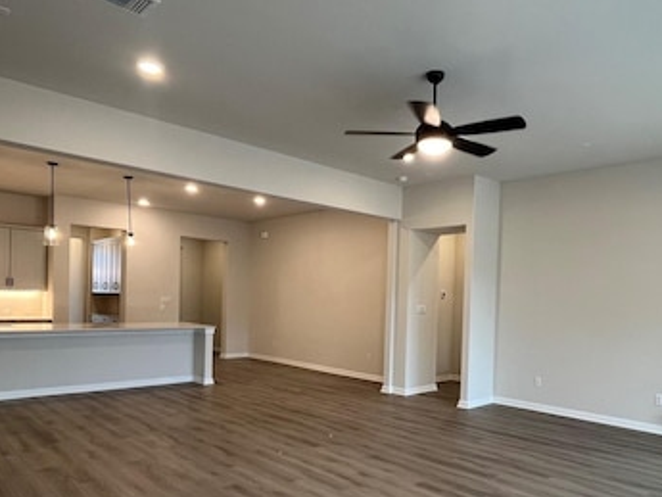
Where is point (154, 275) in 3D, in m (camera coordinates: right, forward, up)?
(-3.22, 10.01, -0.56)

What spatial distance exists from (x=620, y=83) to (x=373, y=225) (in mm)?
5418

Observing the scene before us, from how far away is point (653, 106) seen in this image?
409 cm

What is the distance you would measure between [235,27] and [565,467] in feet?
13.5

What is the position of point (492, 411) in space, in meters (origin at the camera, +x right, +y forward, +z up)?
(2.04, 6.13, -2.05)

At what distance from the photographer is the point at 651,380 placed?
520 centimetres

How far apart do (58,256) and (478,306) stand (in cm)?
703

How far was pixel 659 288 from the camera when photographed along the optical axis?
5278 mm

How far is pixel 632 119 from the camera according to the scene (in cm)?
440

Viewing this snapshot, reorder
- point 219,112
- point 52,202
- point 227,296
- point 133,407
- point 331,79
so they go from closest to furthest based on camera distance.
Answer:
point 331,79
point 219,112
point 133,407
point 52,202
point 227,296

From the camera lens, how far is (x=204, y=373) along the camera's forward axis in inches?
311

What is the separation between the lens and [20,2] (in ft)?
10.9

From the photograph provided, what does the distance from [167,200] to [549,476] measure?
24.4ft

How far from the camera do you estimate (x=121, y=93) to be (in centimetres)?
460

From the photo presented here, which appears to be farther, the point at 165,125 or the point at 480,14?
the point at 165,125

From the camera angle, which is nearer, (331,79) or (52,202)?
(331,79)

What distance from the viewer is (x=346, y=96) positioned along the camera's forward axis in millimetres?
4306

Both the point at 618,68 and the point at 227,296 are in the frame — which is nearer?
the point at 618,68

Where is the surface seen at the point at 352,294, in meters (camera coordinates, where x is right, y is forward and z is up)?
(0.42, 9.10, -0.85)

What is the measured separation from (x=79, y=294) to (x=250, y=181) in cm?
583

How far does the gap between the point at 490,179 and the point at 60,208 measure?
6.80 meters

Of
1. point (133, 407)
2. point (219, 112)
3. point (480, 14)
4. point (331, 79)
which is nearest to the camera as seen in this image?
point (480, 14)

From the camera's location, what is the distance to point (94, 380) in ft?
23.7
